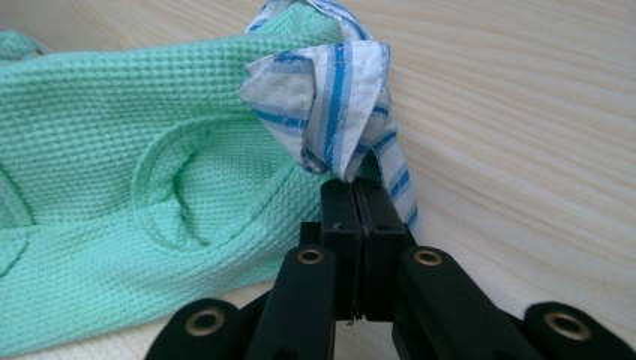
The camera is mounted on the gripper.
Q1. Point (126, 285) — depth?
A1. Roughly 3.6 in.

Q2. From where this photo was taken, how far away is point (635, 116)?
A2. Somewhere near 5.6 in.

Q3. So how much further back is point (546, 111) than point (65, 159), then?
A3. by 2.0 in

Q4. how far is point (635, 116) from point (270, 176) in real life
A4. Best guess: 6.4 in.

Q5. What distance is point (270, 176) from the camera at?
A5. Approximately 4.4 in.

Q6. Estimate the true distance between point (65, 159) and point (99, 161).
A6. It comes to 0.4 in.

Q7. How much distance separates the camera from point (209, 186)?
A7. It's 4.5 in away.

